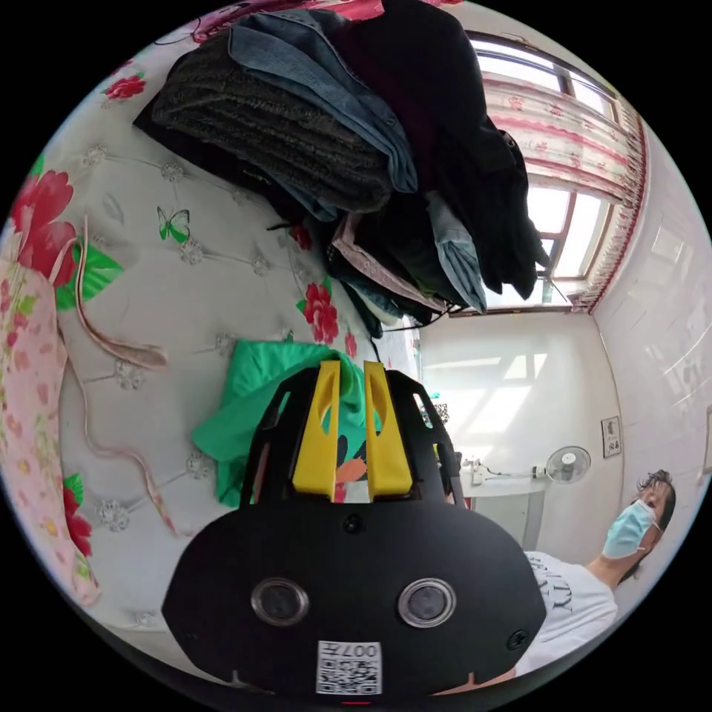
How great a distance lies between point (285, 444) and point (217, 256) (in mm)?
267

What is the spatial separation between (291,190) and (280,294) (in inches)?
7.32

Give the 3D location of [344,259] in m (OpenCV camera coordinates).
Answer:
(-0.029, -0.228, 0.431)

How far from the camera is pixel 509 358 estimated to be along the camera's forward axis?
78.17 inches

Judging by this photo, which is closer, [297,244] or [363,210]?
[363,210]

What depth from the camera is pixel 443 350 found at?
238.3cm

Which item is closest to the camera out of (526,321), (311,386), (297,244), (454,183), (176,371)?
(311,386)

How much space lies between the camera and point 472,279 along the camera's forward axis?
1.270ft

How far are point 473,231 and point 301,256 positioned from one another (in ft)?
1.097

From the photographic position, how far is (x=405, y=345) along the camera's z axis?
1.597 m

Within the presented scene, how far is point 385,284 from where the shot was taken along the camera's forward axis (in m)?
0.455

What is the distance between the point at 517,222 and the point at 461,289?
182 millimetres

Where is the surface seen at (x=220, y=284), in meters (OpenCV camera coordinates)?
(-0.174, -0.098, 0.221)

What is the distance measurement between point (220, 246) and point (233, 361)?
0.155m

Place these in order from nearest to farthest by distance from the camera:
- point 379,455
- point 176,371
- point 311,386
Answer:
point 379,455 → point 311,386 → point 176,371

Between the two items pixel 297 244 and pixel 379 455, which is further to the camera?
pixel 297 244

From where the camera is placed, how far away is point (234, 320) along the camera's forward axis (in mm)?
245

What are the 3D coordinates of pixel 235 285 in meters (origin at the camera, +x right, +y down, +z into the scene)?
(-0.166, -0.103, 0.245)

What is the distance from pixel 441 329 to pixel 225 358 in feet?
8.351

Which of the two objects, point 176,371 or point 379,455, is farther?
point 176,371

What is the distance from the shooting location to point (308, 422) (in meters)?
0.082

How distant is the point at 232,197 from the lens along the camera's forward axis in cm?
22.0

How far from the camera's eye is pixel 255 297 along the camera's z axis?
280 millimetres
